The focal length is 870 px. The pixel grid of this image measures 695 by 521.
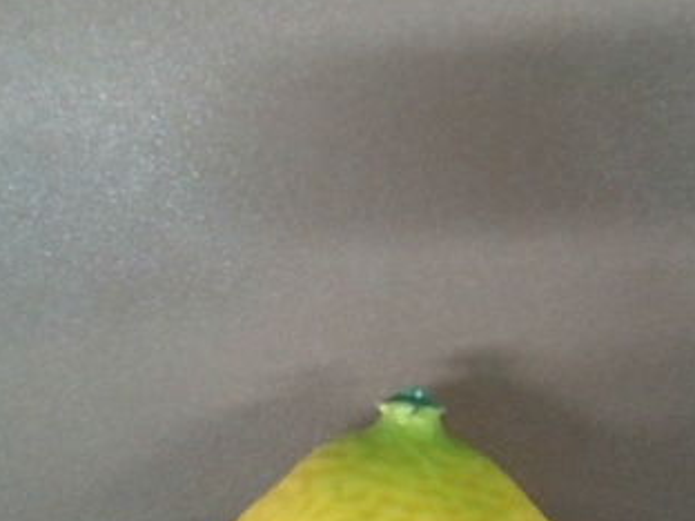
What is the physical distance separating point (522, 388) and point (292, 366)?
0.127 feet

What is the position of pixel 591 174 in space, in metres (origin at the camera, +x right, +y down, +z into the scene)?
(0.040, -0.014, 0.138)

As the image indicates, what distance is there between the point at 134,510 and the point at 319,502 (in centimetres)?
5.2

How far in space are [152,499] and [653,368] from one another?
0.089 m

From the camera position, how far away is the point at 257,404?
148 millimetres

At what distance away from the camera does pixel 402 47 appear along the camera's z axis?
5.45 inches

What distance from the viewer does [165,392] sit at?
150mm

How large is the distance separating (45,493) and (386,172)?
0.264 feet

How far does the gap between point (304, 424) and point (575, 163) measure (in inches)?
2.48

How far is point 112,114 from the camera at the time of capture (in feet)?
0.475

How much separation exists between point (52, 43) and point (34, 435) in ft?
0.213

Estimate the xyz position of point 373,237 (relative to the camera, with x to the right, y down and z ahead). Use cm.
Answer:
(0.5, -0.4, 14.3)

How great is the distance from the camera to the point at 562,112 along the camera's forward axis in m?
0.137

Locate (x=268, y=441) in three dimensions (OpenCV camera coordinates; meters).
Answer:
(-0.013, 0.031, 0.149)

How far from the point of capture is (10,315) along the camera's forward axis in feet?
0.495

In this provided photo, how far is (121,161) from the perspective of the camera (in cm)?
14.6

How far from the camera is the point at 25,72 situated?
145 millimetres

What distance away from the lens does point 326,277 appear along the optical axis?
5.69 inches
